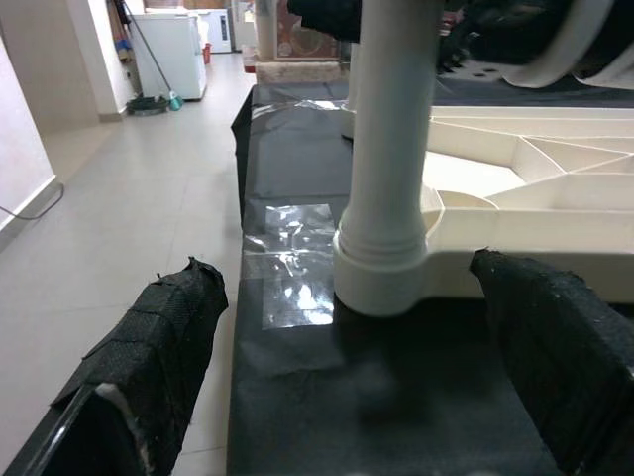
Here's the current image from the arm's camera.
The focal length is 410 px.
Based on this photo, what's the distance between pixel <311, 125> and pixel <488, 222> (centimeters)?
About 38.4 centimeters
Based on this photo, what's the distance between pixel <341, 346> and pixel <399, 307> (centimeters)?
About 4.2 centimeters
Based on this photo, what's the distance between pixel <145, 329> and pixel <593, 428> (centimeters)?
About 7.6 centimeters
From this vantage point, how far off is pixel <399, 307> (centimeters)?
About 23.2 centimeters
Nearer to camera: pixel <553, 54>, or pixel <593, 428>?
Pixel <593, 428>
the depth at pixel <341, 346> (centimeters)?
About 21.7 centimeters
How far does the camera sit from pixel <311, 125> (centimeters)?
About 57.6 centimeters
